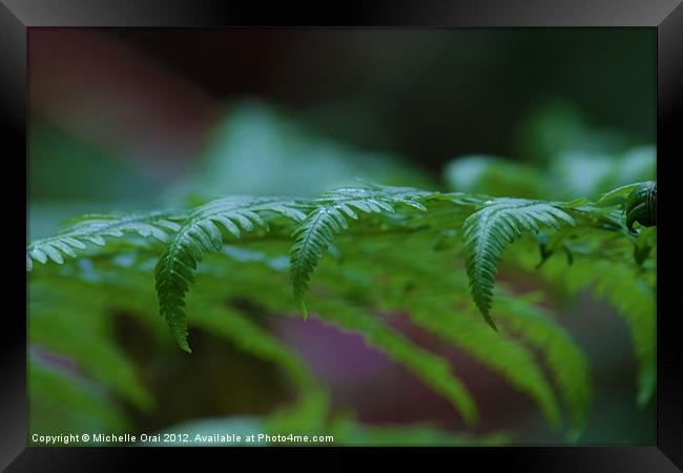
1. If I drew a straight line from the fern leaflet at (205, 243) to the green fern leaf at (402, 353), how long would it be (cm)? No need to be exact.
Straight line: 15 cm.
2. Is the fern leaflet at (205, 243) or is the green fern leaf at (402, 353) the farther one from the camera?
The green fern leaf is further away.
